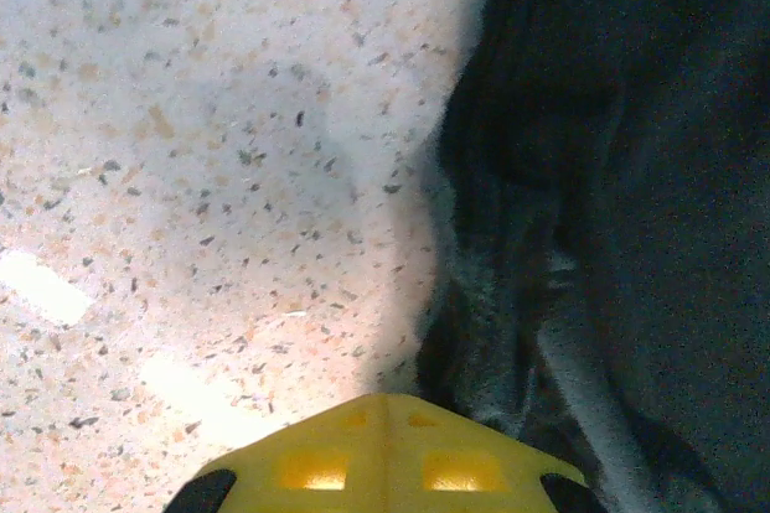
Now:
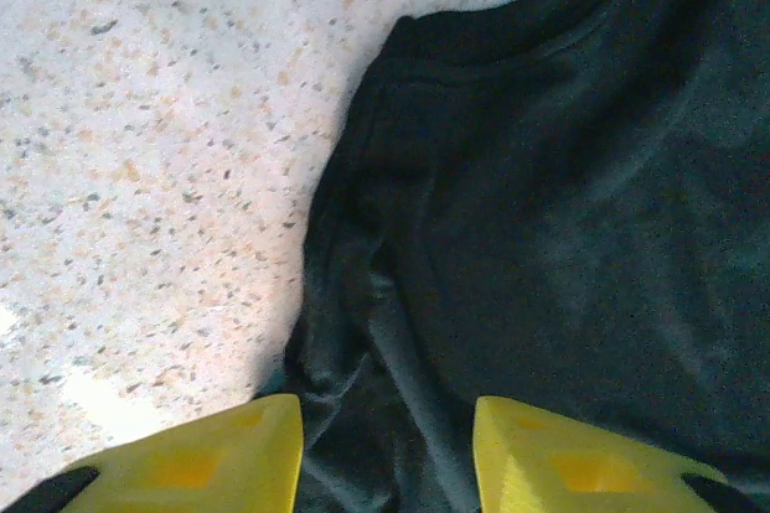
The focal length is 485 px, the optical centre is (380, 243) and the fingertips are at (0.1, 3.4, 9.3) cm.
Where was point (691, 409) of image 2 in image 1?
out of view
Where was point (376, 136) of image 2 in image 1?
[531, 44]
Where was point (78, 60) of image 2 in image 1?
out of view
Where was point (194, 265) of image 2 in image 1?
[261, 256]
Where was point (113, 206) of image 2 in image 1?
[141, 177]
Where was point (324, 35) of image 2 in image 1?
out of view
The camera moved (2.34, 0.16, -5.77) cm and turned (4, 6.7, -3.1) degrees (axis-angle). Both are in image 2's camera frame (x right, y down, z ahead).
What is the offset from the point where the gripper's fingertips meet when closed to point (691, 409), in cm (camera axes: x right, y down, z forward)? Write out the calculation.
Match in image 1: out of view, so can't triangulate
Estimated depth ≈ 26.9 cm
Right of the camera ≈ 17.5 cm
Down from the camera ≈ 9.4 cm
From the fingertips = (right, down, depth) − fingertips = (17.5, 9.4, 26.9) − (0.1, 3.4, 9.3) = (17.4, 6.0, 17.6) cm
Between the fingers? no
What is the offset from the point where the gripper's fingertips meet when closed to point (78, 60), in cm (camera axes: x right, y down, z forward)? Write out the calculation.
Match in image 1: out of view, so can't triangulate
Estimated depth ≈ 15.0 cm
Right of the camera ≈ -9.5 cm
Down from the camera ≈ -5.8 cm
From the fingertips = (right, down, depth) − fingertips = (-9.5, -5.8, 15.0) − (0.1, 3.4, 9.3) = (-9.6, -9.2, 5.7) cm
Between the fingers? no
